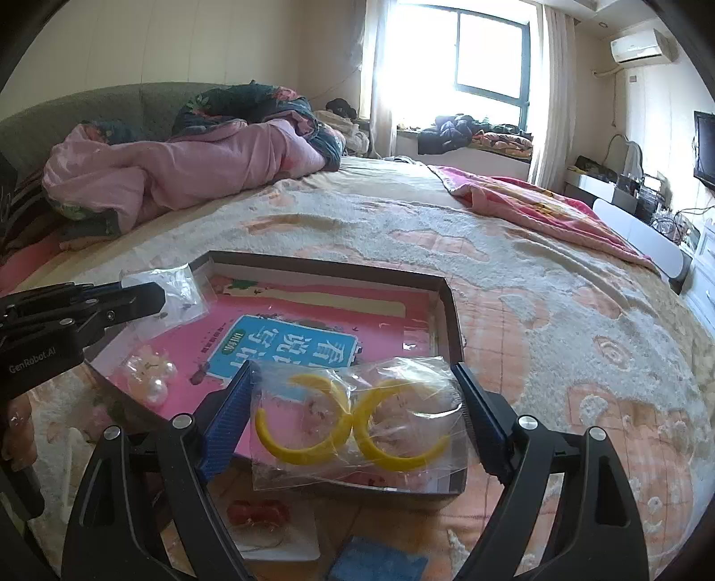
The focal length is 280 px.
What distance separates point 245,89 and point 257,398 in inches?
53.48

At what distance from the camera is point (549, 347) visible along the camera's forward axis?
0.245 metres

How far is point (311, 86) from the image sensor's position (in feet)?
7.267

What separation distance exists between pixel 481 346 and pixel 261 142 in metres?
0.800

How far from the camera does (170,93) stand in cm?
93.1

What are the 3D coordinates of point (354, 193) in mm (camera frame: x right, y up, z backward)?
(1, 287, -746)

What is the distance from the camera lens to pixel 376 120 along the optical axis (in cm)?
214.1

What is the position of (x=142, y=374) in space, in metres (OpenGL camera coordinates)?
(-0.161, -0.061, -0.156)

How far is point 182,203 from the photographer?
0.606 m

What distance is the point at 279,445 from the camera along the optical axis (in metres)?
0.080

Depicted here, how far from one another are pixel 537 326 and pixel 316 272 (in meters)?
0.274

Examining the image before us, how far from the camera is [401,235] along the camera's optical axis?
47.7cm

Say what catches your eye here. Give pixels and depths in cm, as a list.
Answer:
- bag [259, 514]: 10.0 cm

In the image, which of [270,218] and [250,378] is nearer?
[250,378]

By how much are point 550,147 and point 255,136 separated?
101.40 inches

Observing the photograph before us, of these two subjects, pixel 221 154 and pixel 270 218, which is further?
pixel 221 154

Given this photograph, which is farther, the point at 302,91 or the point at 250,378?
the point at 302,91

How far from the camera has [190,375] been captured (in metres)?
0.195
